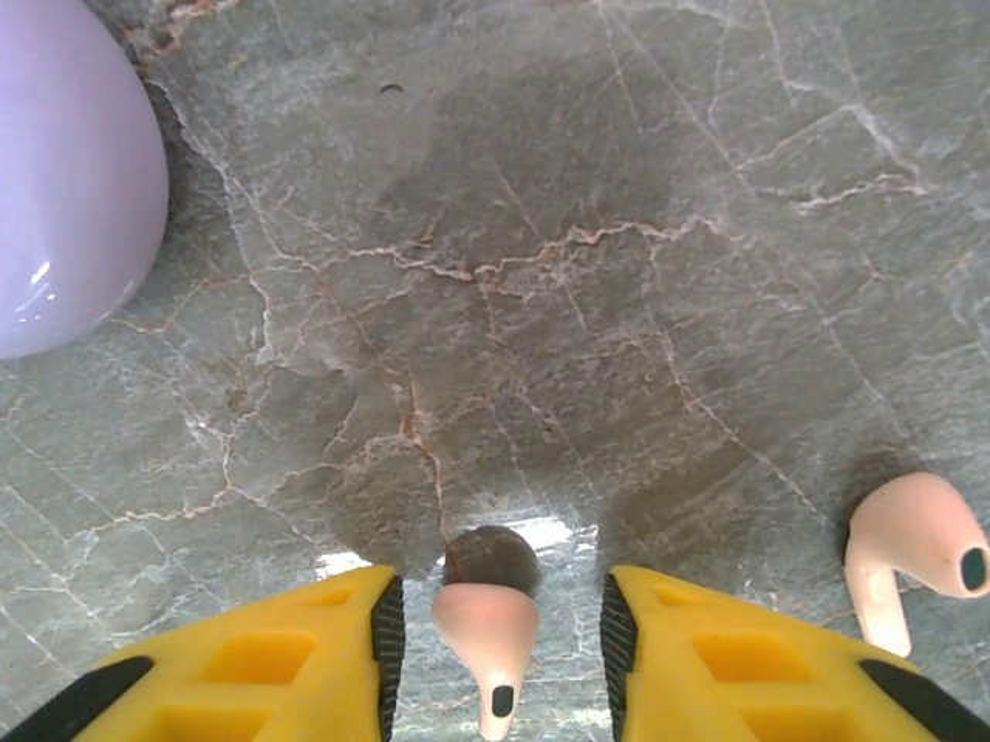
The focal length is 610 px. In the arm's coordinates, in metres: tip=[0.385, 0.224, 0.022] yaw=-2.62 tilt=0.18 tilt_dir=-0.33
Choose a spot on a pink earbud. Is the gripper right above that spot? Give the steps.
Pink earbud: pixel (484, 619)
Where the gripper would land: (503, 593)
Error right in the picture ≈ -0.002 m
Error up in the picture ≈ -0.001 m
Picture right, in the arm's axes = (cos(yaw), sin(yaw)) = (cos(-2.62), sin(-2.62)) = (-0.867, -0.498)
Picture up, in the arm's axes = (-sin(yaw), cos(yaw)) = (0.498, -0.867)
Move = error right × picture right + error up × picture up = -0.002 × (-0.867, -0.498) + (-0.001) × (0.498, -0.867) = (0.001, 0.002) m
New position = tip + move = (0.385, 0.224) + (0.001, 0.002) = (0.386, 0.226) m
Length of the move = √(0.001² + 0.002²) = 0.002 m
Lined up (within 0.02 m)? 0.002 < 0.02, so yes
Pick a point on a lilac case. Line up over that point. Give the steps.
Lilac case: pixel (62, 186)
Where the gripper would land: (503, 593)
Error right in the picture ≈ -0.045 m
Error up in the picture ≈ 0.060 m
Picture right, in the arm's axes = (cos(yaw), sin(yaw)) = (cos(-2.62), sin(-2.62)) = (-0.867, -0.498)
Picture up, in the arm's axes = (-sin(yaw), cos(yaw)) = (0.498, -0.867)
Move = error right × picture right + error up × picture up = -0.045 × (-0.867, -0.498) + 0.060 × (0.498, -0.867) = (0.069, -0.030) m
New position = tip + move = (0.385, 0.224) + (0.069, -0.030) = (0.454, 0.194) m
Length of the move = √(0.069² + (-0.030)²) = 0.075 m
Lined up to begin with (within 0.02 m)? 0.075 ≥ 0.02, so no
